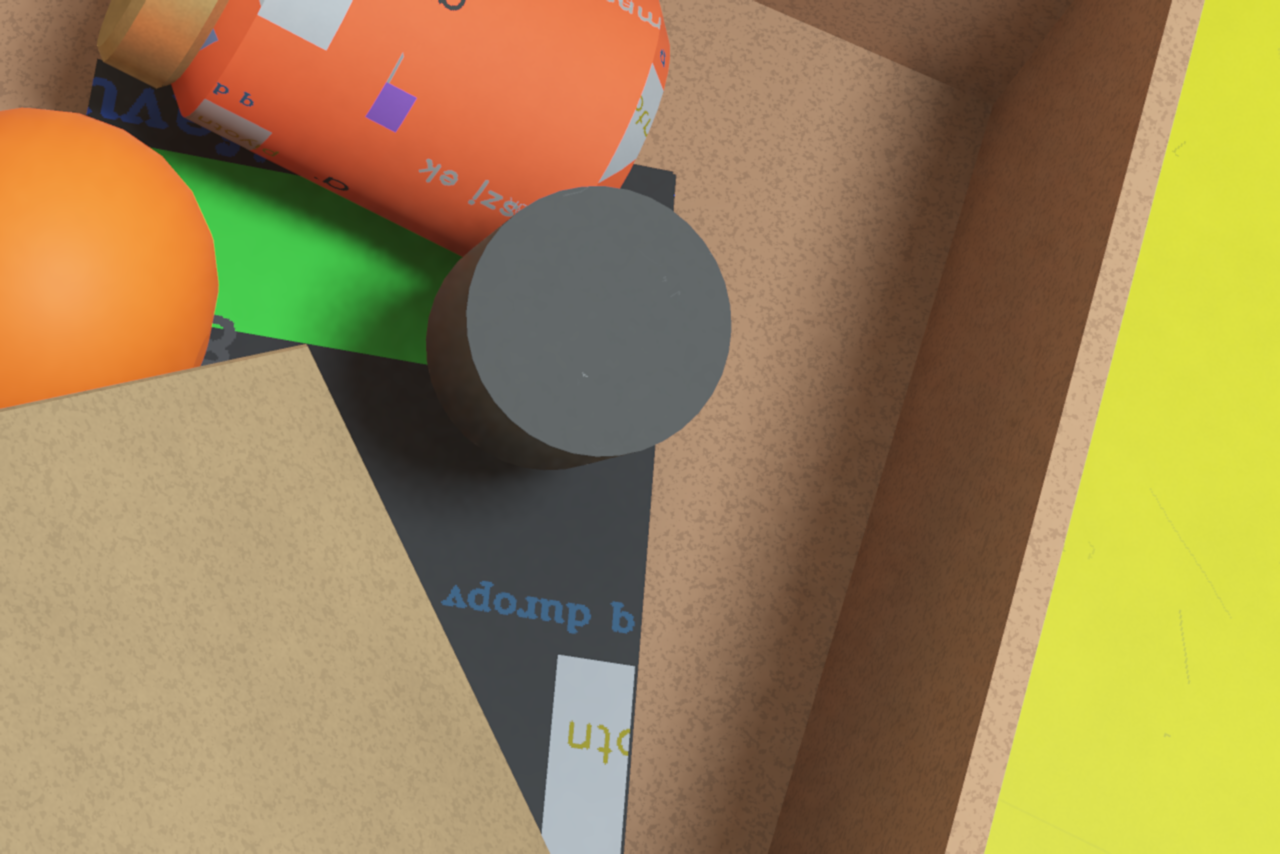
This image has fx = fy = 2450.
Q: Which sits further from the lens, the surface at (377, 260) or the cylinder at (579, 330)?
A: The surface at (377, 260).
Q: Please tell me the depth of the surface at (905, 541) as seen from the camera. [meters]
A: That's 0.48 m.
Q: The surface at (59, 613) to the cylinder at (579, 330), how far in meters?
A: About 0.11 m.
